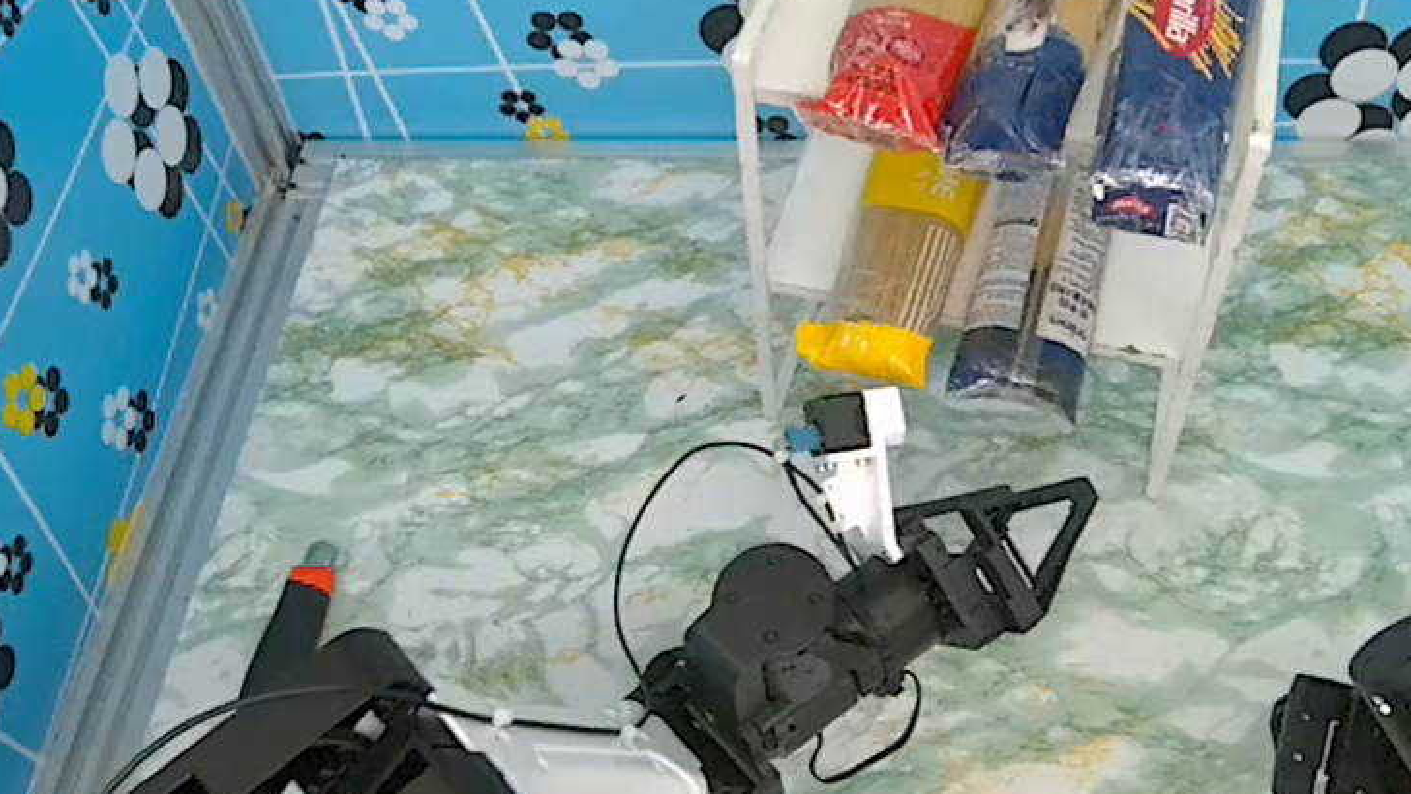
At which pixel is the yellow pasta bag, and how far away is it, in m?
(922, 206), 0.930 m
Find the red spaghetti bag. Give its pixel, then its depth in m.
(897, 70), 0.742 m
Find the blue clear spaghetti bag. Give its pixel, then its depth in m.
(1030, 95), 0.738 m
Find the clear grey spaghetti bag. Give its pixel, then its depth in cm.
(1034, 295), 88.1 cm
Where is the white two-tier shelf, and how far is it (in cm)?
(1156, 305), 89.8 cm
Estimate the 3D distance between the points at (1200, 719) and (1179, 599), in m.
0.083
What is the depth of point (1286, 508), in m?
1.009
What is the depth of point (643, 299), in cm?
113.4
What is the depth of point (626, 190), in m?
1.201
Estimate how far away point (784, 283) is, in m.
0.931
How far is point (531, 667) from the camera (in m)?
0.935
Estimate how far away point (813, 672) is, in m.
0.662
